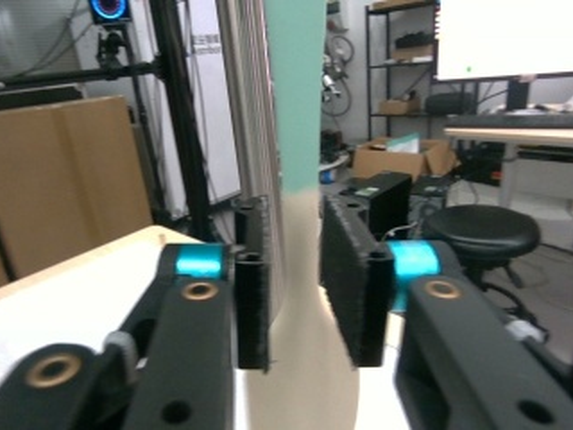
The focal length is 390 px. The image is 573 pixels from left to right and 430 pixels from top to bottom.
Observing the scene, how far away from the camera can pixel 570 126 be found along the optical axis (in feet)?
4.396

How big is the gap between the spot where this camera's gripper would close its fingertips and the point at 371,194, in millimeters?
1705

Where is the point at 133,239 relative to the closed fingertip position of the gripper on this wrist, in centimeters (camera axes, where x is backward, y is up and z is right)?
(-71.7, -4.7, -33.6)

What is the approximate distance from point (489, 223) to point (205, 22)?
2020 mm

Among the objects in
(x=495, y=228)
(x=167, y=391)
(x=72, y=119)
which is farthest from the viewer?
(x=72, y=119)

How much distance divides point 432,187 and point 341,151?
5.326 ft

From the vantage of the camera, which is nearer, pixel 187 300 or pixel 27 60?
pixel 187 300

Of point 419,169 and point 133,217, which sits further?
point 419,169

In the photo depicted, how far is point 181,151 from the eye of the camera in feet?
5.024

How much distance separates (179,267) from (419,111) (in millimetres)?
3236

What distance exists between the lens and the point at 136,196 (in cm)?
212.1

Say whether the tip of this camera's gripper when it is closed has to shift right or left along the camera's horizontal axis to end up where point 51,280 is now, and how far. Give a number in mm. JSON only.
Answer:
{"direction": "left", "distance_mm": 435}

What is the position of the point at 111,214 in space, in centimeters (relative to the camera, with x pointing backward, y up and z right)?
(-202.2, 0.5, -93.8)

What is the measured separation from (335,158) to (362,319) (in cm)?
325.3

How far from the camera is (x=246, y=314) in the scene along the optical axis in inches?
2.90

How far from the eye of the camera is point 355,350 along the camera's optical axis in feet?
0.260

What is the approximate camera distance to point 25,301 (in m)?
0.619

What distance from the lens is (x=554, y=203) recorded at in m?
2.398

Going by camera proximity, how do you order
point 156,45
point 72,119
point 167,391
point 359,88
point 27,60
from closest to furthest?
point 167,391 < point 156,45 < point 72,119 < point 27,60 < point 359,88

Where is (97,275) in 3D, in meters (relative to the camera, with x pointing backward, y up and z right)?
(-0.688, -0.110, -0.347)

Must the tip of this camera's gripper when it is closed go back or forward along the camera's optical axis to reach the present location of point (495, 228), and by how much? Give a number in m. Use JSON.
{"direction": "forward", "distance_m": 1.036}

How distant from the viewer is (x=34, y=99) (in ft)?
5.980

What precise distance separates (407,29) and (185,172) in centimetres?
229.5

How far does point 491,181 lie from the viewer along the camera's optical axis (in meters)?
2.760

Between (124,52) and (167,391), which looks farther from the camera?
(124,52)

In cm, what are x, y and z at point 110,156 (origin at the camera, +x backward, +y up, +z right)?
(-197.1, 30.6, -92.5)

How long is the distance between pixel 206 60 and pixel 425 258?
260.2cm
